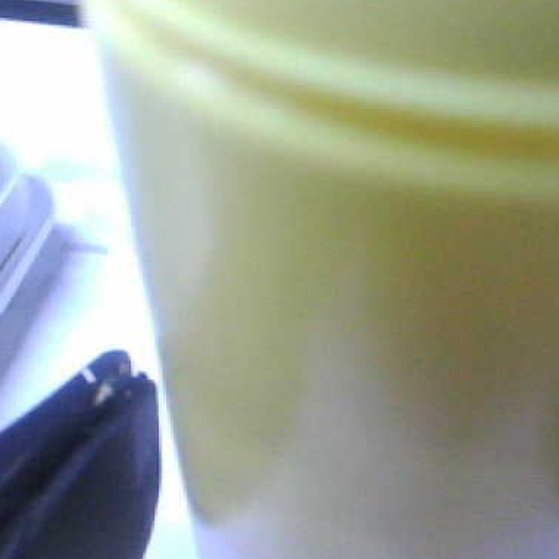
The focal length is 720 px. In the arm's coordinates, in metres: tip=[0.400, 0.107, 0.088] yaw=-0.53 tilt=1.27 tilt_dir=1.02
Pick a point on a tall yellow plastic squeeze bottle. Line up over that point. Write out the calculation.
Tall yellow plastic squeeze bottle: at (470, 127)
Spot straight below the gripper: (368, 396)
Offset right in the image ~ 0.016 m
Offset up in the image ~ 0.032 m
Image right, in the arm's axes = (cos(yaw), sin(yaw)) = (cos(-0.53), sin(-0.53)) = (0.863, -0.506)
Image up, in the arm's axes = (-sin(yaw), cos(yaw)) = (0.506, 0.863)
Move = offset right * image right + offset up * image up = 0.016 * (0.863, -0.506) + 0.032 * (0.506, 0.863) = (0.030, 0.020) m
Target = tip + move = (0.400, 0.107) + (0.030, 0.020) = (0.430, 0.127) m
Length of the move = sqrt(0.030**2 + 0.020**2) = 0.036 m
Lined up already (within 0.02 m)? 0.036 >= 0.02, so no
